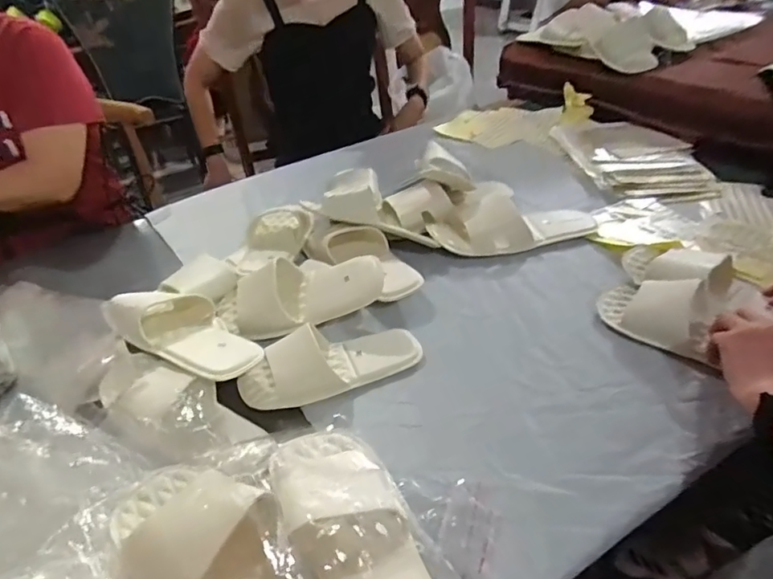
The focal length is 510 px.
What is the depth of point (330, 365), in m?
0.62
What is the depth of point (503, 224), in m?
0.79
